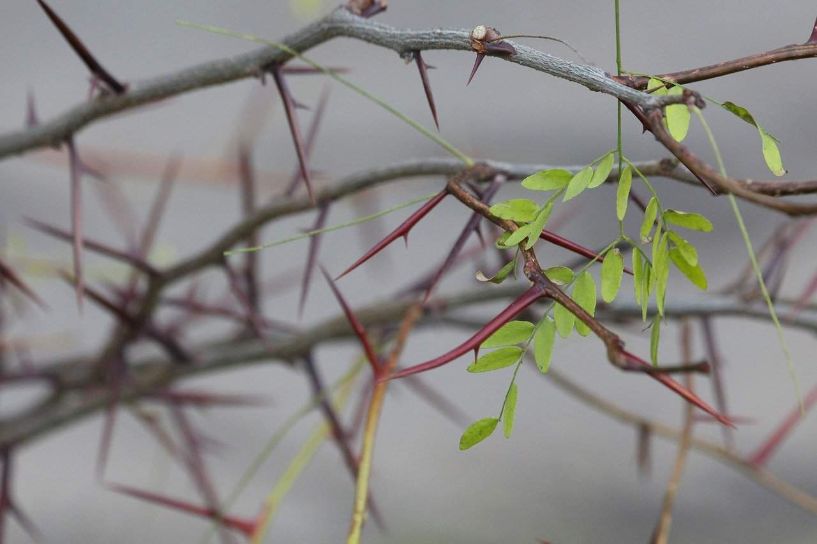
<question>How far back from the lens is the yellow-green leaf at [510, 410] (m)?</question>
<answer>0.40 metres</answer>
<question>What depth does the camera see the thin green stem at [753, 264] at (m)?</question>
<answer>0.39 metres</answer>
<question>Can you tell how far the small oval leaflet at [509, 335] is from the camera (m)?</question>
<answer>0.40 metres</answer>
